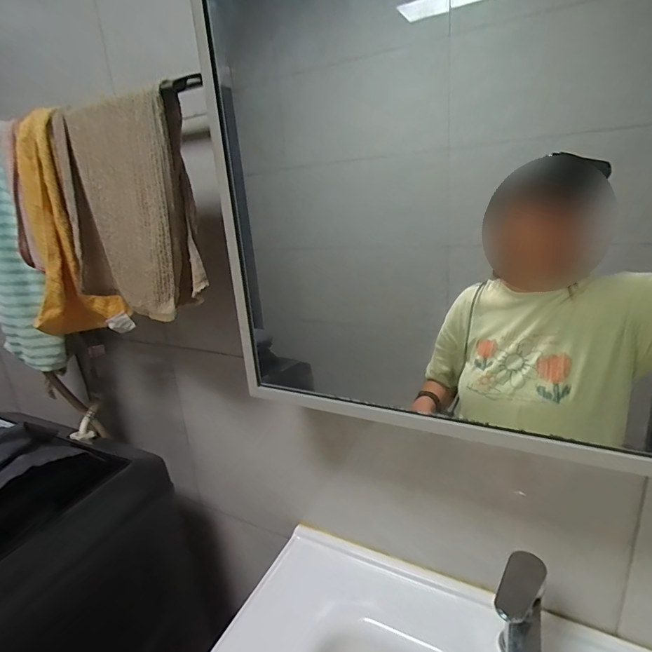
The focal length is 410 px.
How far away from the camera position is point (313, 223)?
5.280 ft

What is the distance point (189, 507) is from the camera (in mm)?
717

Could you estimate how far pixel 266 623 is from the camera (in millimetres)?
587

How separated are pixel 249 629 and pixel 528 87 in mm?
1503

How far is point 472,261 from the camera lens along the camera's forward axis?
5.240ft

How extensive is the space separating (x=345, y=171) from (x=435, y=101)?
367mm

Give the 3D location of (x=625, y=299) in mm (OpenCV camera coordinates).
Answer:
(518, -47, 702)

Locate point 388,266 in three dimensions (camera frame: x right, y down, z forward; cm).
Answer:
(26.2, -25.1, 171.6)

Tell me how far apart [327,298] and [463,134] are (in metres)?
0.824

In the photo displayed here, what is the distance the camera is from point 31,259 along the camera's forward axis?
1.626 feet

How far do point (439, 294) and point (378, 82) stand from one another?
0.827 metres

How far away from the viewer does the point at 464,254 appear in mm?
1600

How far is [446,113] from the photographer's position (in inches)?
51.65

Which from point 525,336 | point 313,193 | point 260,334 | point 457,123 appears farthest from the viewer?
point 313,193

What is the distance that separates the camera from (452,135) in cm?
135.6

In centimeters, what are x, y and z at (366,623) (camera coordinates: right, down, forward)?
(5.8, 42.8, 58.3)

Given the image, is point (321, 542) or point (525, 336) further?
point (525, 336)

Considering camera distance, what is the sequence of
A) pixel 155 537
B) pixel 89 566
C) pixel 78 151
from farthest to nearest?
1. pixel 155 537
2. pixel 89 566
3. pixel 78 151

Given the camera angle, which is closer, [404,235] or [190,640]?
[190,640]

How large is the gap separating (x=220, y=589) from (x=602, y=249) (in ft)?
3.058

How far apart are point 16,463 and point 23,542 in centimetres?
9.1

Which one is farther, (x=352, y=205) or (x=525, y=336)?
(x=352, y=205)

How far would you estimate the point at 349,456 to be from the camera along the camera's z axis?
0.838m
